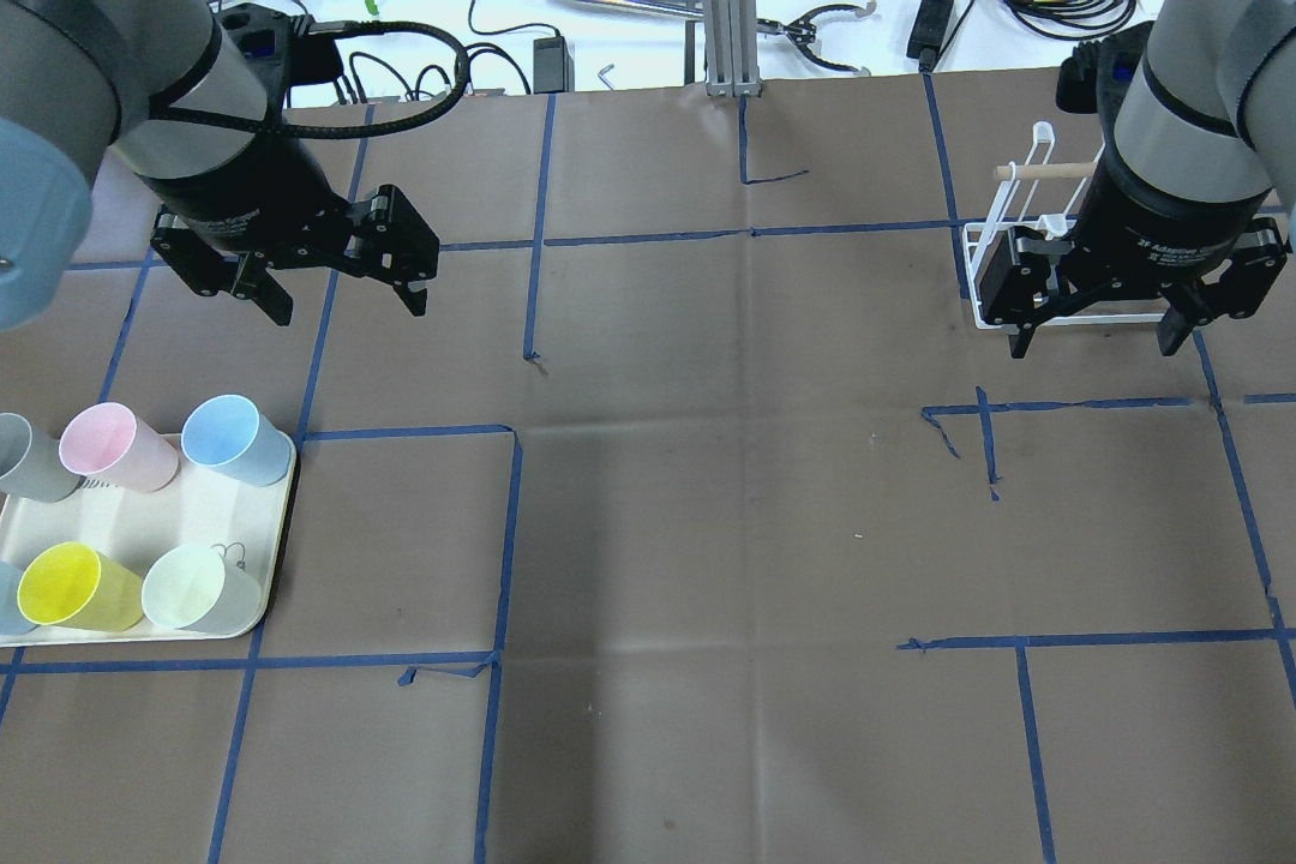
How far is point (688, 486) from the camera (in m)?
0.860
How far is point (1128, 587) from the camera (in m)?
0.795
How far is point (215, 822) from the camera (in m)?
0.748
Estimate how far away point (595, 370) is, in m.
0.919
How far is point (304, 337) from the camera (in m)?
0.955
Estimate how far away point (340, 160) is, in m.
1.065
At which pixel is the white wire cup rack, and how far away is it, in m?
(1037, 197), 0.975 m
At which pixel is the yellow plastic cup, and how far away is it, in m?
(66, 585), 0.807 m
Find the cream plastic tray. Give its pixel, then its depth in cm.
(199, 507), 87.3 cm
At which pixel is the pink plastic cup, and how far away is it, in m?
(105, 442), 0.862 m
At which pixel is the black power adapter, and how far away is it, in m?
(552, 64), 1.212 m
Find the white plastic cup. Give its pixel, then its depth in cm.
(190, 587), 80.3 cm
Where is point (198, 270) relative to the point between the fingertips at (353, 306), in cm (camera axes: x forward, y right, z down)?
-6.7, -6.2, -1.1
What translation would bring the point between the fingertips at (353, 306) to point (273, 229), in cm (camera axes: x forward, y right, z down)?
-12.7, 1.5, -2.1
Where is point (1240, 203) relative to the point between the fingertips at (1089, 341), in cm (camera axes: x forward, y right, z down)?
-15.5, 0.3, -4.6
